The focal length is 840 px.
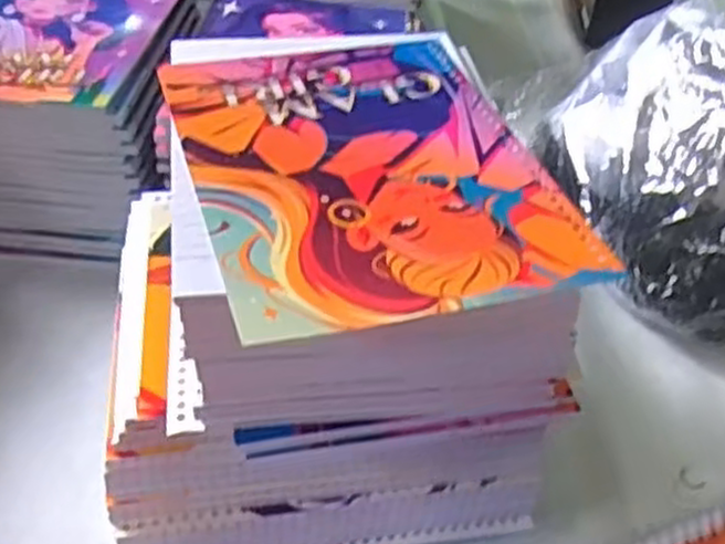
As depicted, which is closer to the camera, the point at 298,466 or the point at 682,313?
the point at 298,466

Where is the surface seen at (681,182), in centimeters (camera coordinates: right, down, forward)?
(19.2, -5.3, 50.1)

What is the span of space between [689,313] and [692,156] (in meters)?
0.101

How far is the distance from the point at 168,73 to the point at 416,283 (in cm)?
18.1

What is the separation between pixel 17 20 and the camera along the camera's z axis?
592mm

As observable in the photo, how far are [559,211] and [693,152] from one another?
8.14 inches

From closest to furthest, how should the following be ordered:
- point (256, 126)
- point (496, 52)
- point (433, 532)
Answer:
1. point (256, 126)
2. point (433, 532)
3. point (496, 52)

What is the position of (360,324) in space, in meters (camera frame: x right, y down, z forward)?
(-0.001, 0.018, 0.284)

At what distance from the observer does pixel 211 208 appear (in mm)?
323

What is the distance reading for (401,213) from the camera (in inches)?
12.99

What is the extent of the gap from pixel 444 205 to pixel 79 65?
331mm

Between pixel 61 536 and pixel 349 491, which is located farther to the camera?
pixel 61 536

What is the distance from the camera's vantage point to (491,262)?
31.0 centimetres

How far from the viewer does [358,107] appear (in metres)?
0.390

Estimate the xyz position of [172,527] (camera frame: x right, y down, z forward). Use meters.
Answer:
(-0.084, 0.113, 0.373)

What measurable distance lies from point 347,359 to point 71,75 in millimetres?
333

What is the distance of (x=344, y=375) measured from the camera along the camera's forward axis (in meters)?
0.321

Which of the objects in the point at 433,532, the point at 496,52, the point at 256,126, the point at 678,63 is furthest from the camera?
the point at 496,52

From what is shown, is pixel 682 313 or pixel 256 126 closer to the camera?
pixel 256 126

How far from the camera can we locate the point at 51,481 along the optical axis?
0.453m

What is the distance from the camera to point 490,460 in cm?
39.3

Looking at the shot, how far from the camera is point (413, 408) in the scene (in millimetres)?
340

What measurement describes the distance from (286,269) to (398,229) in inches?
1.93
